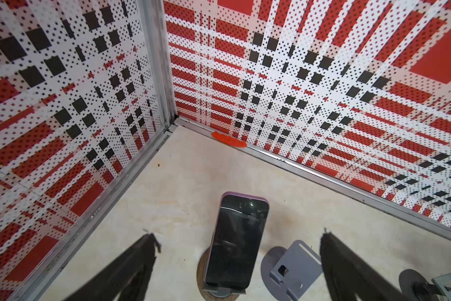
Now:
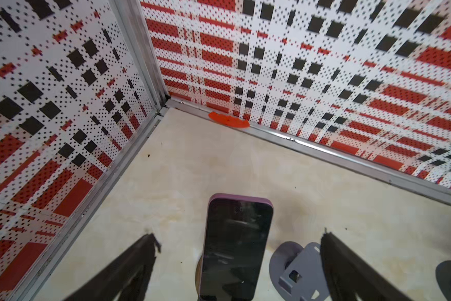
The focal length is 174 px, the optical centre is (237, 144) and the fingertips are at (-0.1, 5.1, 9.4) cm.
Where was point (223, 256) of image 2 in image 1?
[228, 243]
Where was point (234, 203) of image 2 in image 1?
[240, 199]
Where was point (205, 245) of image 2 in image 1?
[214, 236]
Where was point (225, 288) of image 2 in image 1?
[226, 277]
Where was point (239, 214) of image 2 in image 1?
[243, 209]
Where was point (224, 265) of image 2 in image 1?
[228, 251]
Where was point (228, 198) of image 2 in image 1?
[236, 196]
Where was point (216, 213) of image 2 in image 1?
[225, 207]
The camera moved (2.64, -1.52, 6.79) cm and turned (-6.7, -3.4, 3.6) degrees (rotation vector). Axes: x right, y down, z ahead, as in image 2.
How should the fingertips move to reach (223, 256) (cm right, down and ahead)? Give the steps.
Same point in image 1: (228, 243)
Lens distortion: small
Corrected for the turn = (228, 243) rotated by (6.7, 3.4, -3.6) degrees = (244, 218)
Parallax in y = 218 − 256 = -38 px
Pixels from centre = 218 − 144 = 74 px
Depth = (focal length × move down − pixels from centre × move ahead) ÷ parallax = (174 × (-1.52) − 74 × 6.79) ÷ (-38) = (-264.48 − 502.46) ÷ (-38) = -766.94 ÷ (-38) = 20.2 cm
Right of the camera ≈ -1.7 cm
Down from the camera ≈ 12.1 cm
Offset = (right, down, depth) − fingertips = (-1.7, 12.1, 20.2) − (-0.1, 5.1, 9.4) = (-1.6, 7.0, 10.8) cm
Between the fingers? no
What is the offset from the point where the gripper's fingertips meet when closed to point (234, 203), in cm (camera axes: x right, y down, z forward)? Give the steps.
Same point in image 1: (240, 199)
Lens distortion: small
Corrected for the turn = (240, 199) rotated by (6.7, 3.4, -3.6) degrees = (253, 177)
Parallax in y = 177 − 203 = -26 px
Pixels from centre = 177 − 144 = 33 px
Depth = (focal length × move down − pixels from centre × move ahead) ÷ parallax = (174 × (-1.52) − 33 × 6.79) ÷ (-26) = (-264.48 − 224.07) ÷ (-26) = -488.55 ÷ (-26) = 18.8 cm
Right of the camera ≈ -0.3 cm
Down from the camera ≈ 5.9 cm
Offset = (right, down, depth) − fingertips = (-0.3, 5.9, 18.8) − (-0.1, 5.1, 9.4) = (-0.2, 0.8, 9.4) cm
Between the fingers? no
